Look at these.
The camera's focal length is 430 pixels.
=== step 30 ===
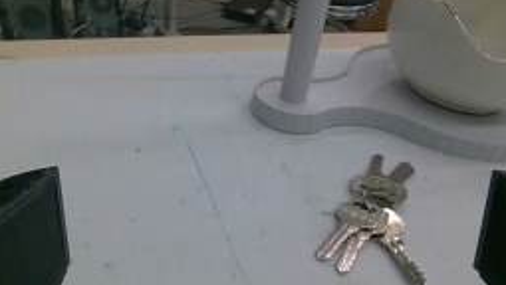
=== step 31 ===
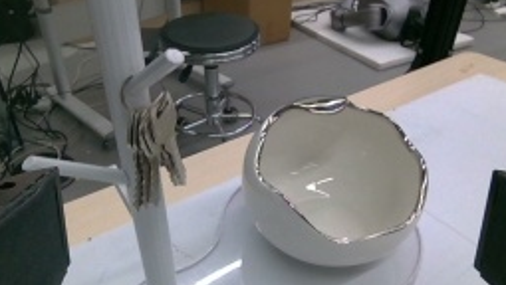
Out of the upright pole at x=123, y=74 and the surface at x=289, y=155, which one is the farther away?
The surface at x=289, y=155
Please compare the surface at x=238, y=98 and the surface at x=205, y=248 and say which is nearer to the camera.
The surface at x=205, y=248
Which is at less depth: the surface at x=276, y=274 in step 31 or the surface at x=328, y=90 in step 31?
The surface at x=276, y=274 in step 31
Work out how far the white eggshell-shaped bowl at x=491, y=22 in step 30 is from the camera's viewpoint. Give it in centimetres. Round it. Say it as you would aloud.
Thirty-eight centimetres
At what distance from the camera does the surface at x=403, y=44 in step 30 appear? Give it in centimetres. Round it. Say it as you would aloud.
Thirty-three centimetres
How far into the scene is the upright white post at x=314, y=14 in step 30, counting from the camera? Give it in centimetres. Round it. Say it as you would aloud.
Twenty-eight centimetres
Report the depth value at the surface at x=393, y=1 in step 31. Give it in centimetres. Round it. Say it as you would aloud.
Two hundred twenty-nine centimetres
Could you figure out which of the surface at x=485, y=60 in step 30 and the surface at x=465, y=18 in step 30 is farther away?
The surface at x=465, y=18 in step 30
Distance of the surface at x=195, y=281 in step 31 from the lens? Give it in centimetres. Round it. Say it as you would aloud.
Thirty-two centimetres
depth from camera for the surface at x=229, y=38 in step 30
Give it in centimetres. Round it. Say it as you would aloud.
Forty-eight centimetres
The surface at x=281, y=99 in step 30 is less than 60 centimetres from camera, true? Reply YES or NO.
YES
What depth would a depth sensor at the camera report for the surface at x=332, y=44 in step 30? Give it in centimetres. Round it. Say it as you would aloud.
Fifty centimetres
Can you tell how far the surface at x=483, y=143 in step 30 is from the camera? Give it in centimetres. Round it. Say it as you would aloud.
Thirty-one centimetres
